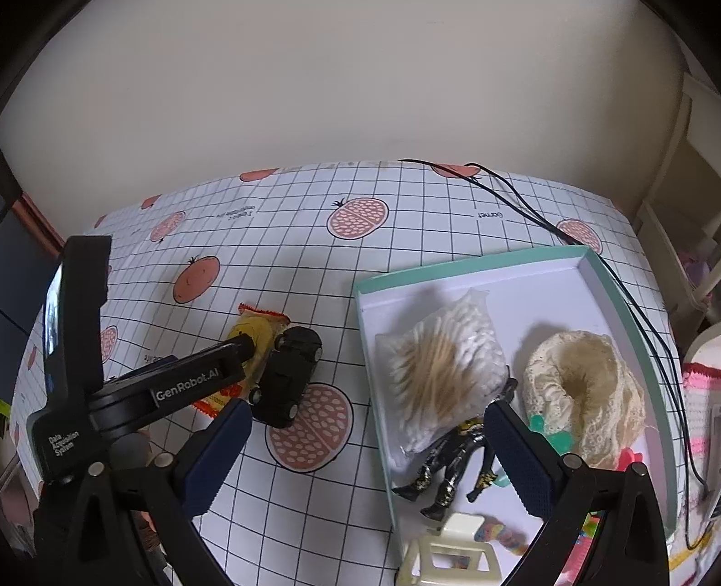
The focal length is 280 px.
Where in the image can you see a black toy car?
(287,375)

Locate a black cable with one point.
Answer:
(553, 229)

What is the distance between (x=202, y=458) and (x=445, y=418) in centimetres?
12.2

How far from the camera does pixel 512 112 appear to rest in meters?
0.285

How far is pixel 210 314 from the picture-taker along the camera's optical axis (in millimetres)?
256

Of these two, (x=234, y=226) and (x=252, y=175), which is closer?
(x=234, y=226)

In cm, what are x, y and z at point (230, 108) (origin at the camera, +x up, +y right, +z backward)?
(30.8, -21.2, -35.2)

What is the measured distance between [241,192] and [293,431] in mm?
337

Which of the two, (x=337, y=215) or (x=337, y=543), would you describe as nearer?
(x=337, y=543)

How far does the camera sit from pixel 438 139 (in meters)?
0.357

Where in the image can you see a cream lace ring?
[584,385]

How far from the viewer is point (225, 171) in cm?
45.5

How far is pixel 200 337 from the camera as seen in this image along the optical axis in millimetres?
242

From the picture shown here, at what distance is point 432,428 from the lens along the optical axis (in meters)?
0.137

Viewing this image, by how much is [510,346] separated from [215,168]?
0.549 m

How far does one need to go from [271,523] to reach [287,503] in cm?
2.3

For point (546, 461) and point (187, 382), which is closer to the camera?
point (546, 461)

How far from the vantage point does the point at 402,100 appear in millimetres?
318

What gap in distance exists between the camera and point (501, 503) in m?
0.129

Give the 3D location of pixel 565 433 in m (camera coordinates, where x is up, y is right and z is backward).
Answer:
(-0.089, 0.137, -0.132)
